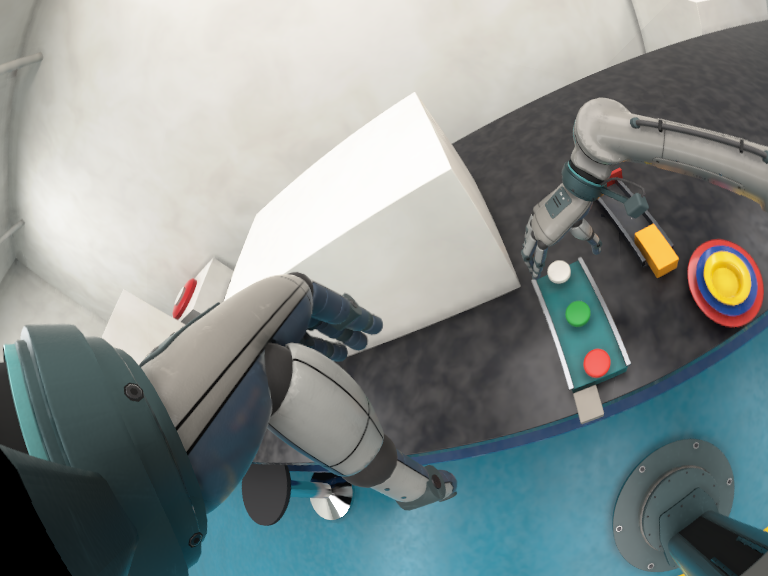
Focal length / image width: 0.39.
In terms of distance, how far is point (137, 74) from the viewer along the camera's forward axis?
96.8cm

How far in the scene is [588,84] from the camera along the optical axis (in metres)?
0.701

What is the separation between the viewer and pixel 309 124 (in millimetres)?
1416

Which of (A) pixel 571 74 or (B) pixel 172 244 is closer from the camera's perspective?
(A) pixel 571 74

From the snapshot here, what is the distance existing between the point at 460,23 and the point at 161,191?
207.1cm

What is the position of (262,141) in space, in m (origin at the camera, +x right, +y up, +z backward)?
(-0.682, 0.822, -1.464)

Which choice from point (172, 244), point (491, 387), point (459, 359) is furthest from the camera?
point (172, 244)

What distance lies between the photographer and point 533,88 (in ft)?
4.048

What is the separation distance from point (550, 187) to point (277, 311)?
2.442 feet

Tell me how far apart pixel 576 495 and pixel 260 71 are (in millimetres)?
2377

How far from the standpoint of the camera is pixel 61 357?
27 millimetres

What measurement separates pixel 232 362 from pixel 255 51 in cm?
164.1

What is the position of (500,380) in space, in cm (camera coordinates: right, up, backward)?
(21.2, -16.8, -50.4)

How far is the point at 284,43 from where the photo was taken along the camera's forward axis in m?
1.049

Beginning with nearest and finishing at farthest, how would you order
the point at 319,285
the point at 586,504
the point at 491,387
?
1. the point at 319,285
2. the point at 491,387
3. the point at 586,504

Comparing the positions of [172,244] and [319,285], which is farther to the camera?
[172,244]

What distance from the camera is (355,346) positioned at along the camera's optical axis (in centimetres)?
20.4

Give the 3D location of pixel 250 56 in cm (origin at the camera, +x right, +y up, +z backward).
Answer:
(-65.4, 113.5, -107.2)

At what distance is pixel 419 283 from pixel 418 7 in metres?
1.327

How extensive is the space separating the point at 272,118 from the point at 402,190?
4.511 feet

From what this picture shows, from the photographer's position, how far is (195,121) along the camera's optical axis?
129.3cm

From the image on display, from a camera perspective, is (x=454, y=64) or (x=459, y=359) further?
(x=454, y=64)

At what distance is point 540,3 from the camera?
0.848m
